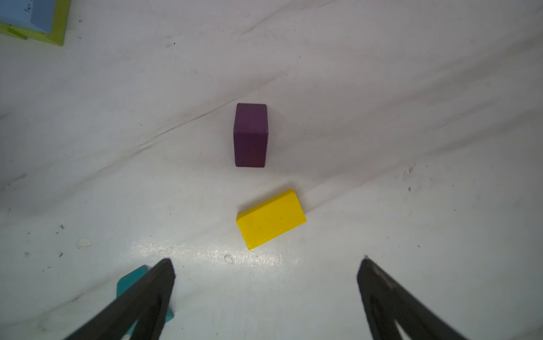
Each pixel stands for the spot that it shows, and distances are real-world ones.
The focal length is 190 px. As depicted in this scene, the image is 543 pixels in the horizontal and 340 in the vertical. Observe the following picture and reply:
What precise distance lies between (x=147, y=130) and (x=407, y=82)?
0.27 meters

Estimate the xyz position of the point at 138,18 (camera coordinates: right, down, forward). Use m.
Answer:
(-0.117, -0.123, 0.176)

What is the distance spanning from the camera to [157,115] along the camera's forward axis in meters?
0.18

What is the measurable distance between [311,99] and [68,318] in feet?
1.01

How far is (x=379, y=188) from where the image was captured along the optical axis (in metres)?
0.20

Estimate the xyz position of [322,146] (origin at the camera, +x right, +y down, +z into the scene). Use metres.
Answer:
(0.058, -0.014, 0.193)

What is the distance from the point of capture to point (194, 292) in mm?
190

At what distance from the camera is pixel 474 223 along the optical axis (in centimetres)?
20.7

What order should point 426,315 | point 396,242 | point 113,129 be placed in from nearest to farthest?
point 426,315
point 113,129
point 396,242

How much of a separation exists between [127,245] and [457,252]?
344 millimetres

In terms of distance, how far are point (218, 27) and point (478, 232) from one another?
34.0 centimetres

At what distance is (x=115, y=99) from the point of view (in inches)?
7.01

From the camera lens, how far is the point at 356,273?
20.1cm

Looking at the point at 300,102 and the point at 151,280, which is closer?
the point at 151,280

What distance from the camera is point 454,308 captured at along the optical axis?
0.21 metres

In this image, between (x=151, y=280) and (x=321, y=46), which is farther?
(x=321, y=46)

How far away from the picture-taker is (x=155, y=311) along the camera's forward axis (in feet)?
0.27
